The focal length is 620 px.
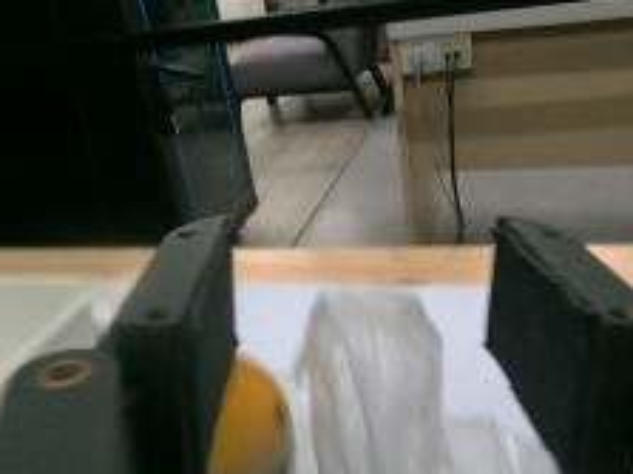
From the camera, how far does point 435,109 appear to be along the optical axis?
60.26 inches

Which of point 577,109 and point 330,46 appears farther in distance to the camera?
point 330,46

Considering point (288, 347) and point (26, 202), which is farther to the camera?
point (26, 202)

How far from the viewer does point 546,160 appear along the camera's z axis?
4.971ft

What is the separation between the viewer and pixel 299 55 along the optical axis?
10.823ft

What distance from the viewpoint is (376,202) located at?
229.7cm

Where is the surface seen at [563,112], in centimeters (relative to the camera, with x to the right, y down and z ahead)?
(58.6, -29.6, 145.4)

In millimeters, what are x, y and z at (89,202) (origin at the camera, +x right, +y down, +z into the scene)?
(-562, -84, 1539)

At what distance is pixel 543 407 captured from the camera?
8.5 cm

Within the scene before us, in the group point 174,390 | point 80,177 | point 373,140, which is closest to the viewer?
point 174,390

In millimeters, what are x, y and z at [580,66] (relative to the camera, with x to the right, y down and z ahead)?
(604, -390, 1400)

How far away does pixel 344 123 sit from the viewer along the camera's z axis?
333.9cm

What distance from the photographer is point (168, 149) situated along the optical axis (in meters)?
1.676

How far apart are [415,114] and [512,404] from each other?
129.6cm

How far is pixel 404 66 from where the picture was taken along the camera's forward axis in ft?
4.952

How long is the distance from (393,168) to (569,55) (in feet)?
4.001

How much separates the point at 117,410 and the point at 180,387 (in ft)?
0.037

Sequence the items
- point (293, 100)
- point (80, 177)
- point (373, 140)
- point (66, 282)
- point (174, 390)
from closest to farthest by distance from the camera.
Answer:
point (174, 390), point (66, 282), point (80, 177), point (373, 140), point (293, 100)

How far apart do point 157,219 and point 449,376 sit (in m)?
1.400

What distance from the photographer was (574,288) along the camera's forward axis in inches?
3.11

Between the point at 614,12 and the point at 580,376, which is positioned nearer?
the point at 580,376

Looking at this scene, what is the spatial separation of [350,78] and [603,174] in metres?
1.554

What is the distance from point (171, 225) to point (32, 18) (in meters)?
0.599
